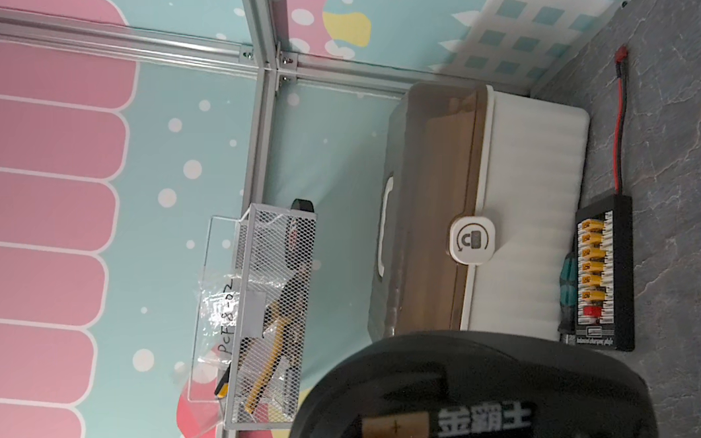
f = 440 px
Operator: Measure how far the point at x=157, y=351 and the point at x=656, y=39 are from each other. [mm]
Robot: 714 mm
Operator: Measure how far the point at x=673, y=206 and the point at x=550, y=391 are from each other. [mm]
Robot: 371 mm
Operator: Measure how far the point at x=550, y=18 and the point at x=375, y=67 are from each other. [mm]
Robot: 264 mm
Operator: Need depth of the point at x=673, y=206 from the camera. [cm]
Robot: 38.4 cm
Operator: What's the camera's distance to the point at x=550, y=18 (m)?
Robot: 0.598 m
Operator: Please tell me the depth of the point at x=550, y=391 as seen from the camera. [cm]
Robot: 10.1 cm
